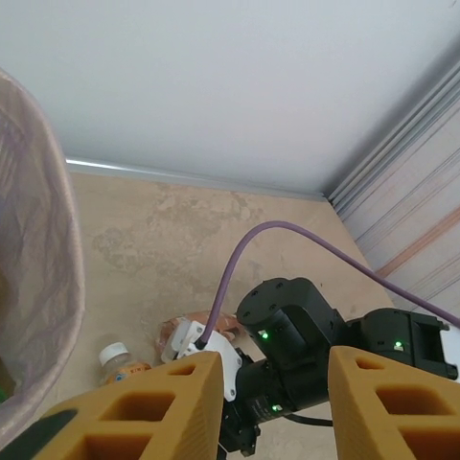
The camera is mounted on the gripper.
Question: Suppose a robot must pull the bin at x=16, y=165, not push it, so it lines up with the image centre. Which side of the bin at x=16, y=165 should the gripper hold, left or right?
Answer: right

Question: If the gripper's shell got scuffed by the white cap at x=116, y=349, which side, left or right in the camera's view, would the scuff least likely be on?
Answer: right

